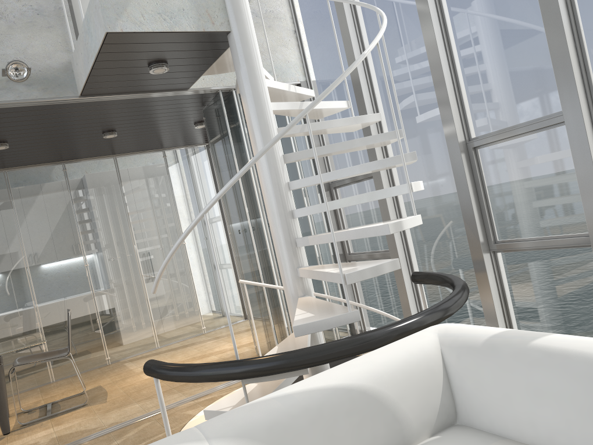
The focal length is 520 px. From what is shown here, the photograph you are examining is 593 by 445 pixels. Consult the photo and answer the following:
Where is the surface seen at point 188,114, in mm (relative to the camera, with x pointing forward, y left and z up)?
(5644, 1187, 1178)

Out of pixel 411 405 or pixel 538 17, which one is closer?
pixel 411 405

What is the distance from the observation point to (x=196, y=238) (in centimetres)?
744

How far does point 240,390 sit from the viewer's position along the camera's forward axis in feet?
10.2

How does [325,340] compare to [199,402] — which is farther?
[325,340]

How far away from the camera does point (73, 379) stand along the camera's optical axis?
630 cm

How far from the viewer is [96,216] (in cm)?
680

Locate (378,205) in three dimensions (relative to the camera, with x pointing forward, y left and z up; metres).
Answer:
(4.82, -0.76, 0.16)

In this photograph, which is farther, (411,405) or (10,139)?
(10,139)

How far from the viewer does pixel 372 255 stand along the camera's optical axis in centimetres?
498

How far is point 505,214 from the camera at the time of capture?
366 cm

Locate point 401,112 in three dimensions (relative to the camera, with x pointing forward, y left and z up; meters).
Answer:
(4.33, -0.88, 0.92)

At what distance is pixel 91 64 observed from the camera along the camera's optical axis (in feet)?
11.9

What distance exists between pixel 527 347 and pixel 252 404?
104cm

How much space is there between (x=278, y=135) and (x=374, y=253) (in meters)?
2.59

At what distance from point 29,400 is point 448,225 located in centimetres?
488

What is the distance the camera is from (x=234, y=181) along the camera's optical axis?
268cm

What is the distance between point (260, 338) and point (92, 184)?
3.27 metres

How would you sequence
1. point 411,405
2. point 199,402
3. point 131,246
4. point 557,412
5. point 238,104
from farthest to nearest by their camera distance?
point 131,246
point 238,104
point 199,402
point 411,405
point 557,412

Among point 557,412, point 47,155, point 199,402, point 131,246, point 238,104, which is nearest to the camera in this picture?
point 557,412

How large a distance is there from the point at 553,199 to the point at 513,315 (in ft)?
3.09

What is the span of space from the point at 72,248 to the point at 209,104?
2.85 metres

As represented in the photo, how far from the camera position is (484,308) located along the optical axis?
3.84 metres
